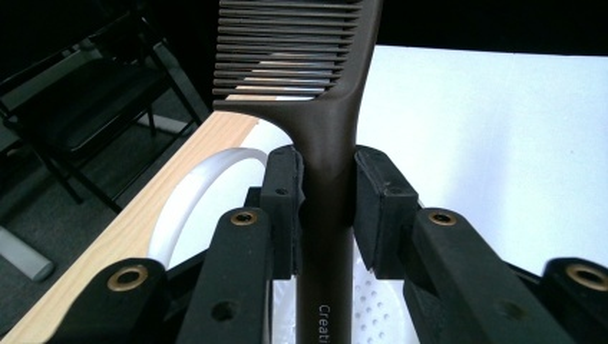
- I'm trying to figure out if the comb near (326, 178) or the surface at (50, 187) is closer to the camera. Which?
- the comb near (326, 178)
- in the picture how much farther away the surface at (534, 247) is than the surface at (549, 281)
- approximately 15.6 cm
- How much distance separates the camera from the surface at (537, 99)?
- approximately 31.1 cm
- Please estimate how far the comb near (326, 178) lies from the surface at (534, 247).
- approximately 20.2 cm
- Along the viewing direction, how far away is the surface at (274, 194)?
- approximately 7.9 cm
